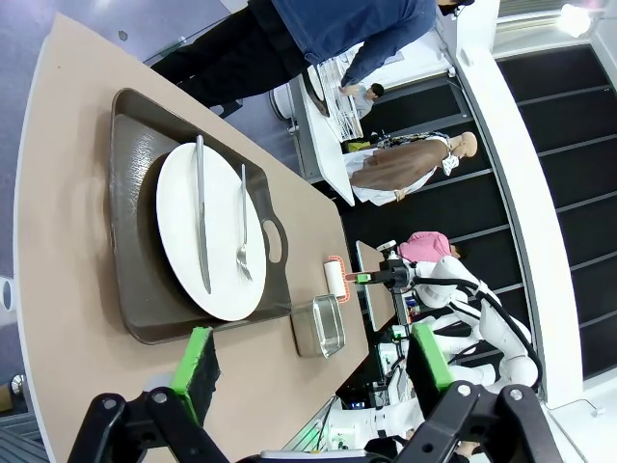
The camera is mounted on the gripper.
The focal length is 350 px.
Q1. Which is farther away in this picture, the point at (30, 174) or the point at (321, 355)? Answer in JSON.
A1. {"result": "point at (321, 355)"}

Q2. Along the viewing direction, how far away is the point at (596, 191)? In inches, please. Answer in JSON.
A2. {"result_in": 132.3}

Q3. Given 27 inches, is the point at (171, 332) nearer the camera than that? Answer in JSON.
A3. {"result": true}

